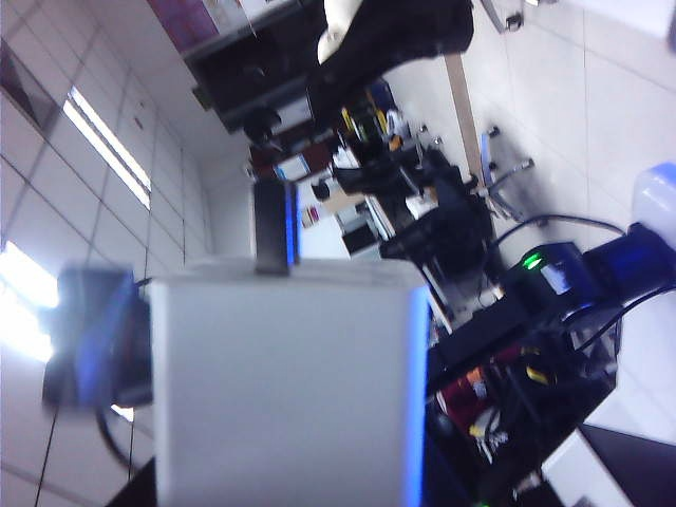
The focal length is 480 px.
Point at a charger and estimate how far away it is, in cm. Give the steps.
Location: (280, 381)
Opposite edges: (153, 382), (426, 382)
Size in pixels = 426 − 153 = 273 px
True size ≈ 4.6 cm
Depth = focal length × true size / size in pixels = 480 × 4.6 / 273 = 8.1 cm
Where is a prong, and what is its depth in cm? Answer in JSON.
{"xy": [276, 226], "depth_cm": 8.4}
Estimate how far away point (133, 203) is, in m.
4.29
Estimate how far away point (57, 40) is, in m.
4.20
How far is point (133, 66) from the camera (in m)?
5.58
